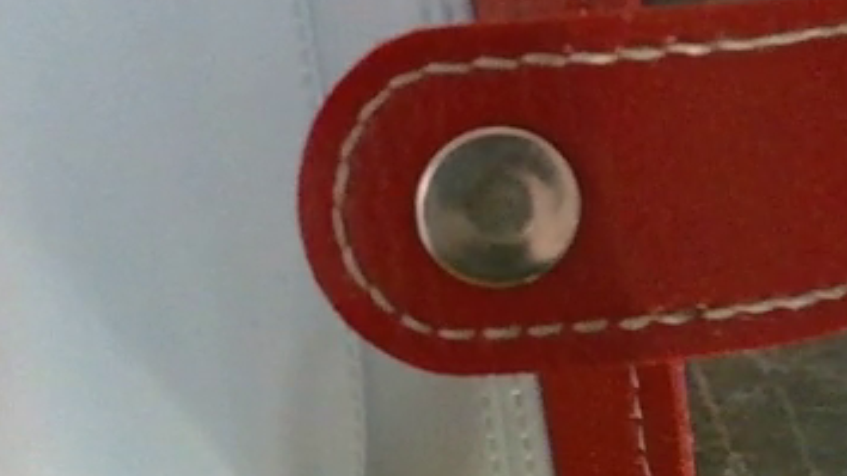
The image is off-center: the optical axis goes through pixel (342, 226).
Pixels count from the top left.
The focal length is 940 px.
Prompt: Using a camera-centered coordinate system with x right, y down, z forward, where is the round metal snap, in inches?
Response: (0.5, 0.0, 2.3)

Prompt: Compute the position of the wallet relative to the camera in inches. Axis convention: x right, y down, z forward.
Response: (-1.2, -0.6, 3.7)

